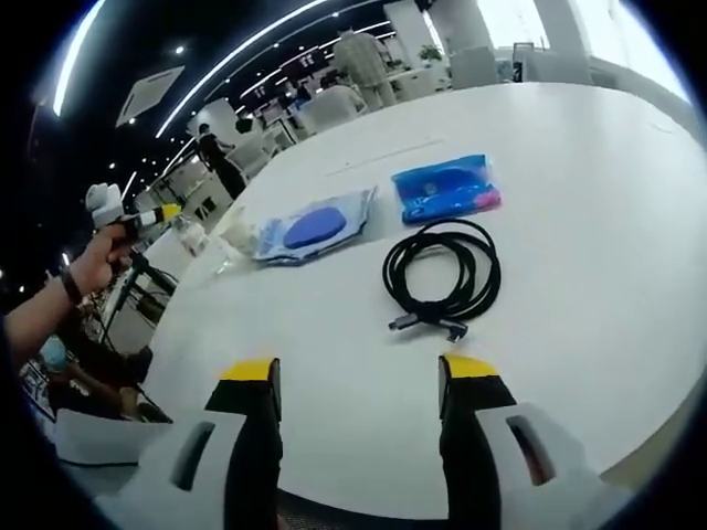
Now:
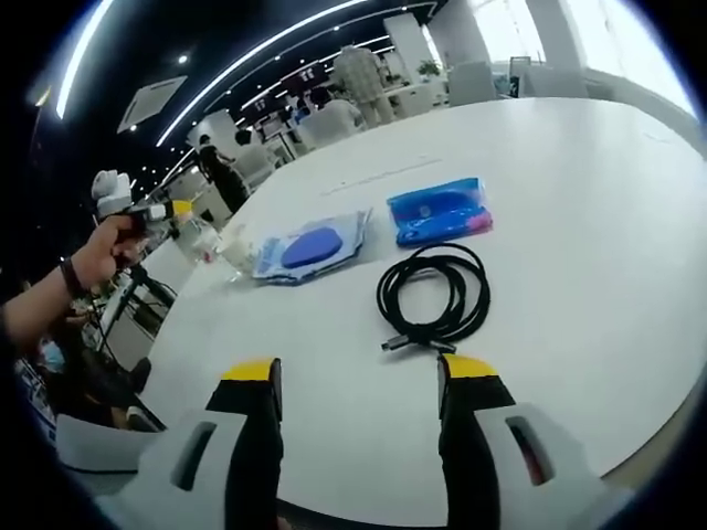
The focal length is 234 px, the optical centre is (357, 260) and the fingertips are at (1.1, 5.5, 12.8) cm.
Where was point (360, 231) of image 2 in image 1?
[364, 209]
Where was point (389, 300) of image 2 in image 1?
[396, 278]
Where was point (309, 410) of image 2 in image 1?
[311, 396]
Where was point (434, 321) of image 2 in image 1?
[444, 299]
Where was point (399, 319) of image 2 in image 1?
[406, 297]
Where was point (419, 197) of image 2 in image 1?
[424, 173]
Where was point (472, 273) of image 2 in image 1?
[481, 250]
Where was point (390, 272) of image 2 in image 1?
[396, 249]
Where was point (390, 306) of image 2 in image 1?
[397, 284]
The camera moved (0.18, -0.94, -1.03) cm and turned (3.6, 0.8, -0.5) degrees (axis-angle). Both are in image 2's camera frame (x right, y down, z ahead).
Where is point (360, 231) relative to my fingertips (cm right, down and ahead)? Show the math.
Match in image 1: (364, 209)
Lens distortion: small
Corrected for the turn = (364, 209) rotated by (-3.6, -0.8, 0.5) degrees = (361, 224)
Shift in y = 224 - 231 = -7 px, too small to triangulate
Depth by eye ≈ 32.5 cm
Right of the camera = (x - centre x) · depth / focal length = (360 - 357) · 32.5 / 234 = 0.4 cm
Down from the camera = (y - centre y) · depth / focal length = (231 - 260) · 32.5 / 234 = -4.0 cm
Offset = (right, down, depth) - fingertips = (0.4, -4.0, 32.5) - (1.1, 5.5, 12.8) = (-0.7, -9.5, 19.7) cm
Would closing now pinch that exact spot? no
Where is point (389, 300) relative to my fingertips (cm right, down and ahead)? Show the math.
Match in image 1: (396, 278)
Lens distortion: small
Corrected for the turn = (396, 278) rotated by (-3.6, -0.8, 0.5) degrees = (393, 293)
Shift in y = 293 - 300 = -7 px, too small to triangulate
Depth by eye ≈ 22.6 cm
Right of the camera = (x - centre x) · depth / focal length = (389 - 357) · 22.6 / 234 = 3.1 cm
Down from the camera = (y - centre y) · depth / focal length = (300 - 260) · 22.6 / 234 = 3.9 cm
Offset = (right, down, depth) - fingertips = (3.1, 3.9, 22.6) - (1.1, 5.5, 12.8) = (2.0, -1.6, 9.8) cm
Would closing now pinch that exact spot? no
